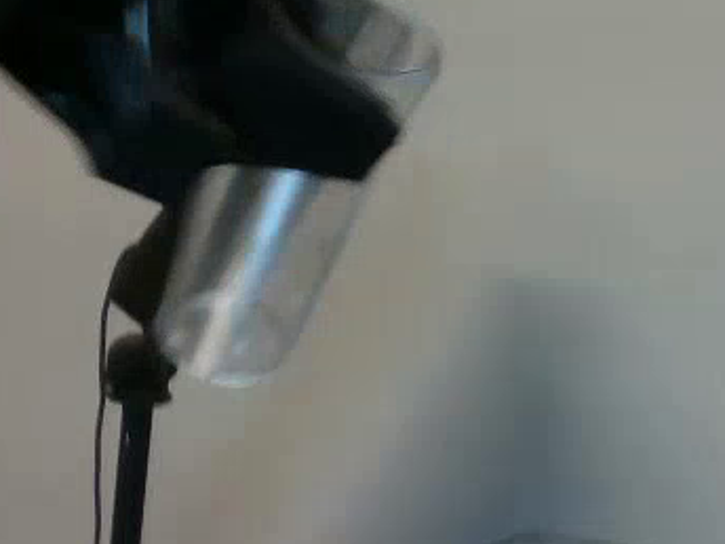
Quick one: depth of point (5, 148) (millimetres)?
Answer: 1630 mm.
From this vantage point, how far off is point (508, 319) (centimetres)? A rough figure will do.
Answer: 125 cm.
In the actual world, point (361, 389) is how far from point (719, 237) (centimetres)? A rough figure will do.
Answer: 41 cm.
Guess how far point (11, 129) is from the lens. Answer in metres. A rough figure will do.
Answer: 1.62 m.
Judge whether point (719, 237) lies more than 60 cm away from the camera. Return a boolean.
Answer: True
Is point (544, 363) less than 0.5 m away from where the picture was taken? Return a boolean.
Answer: False
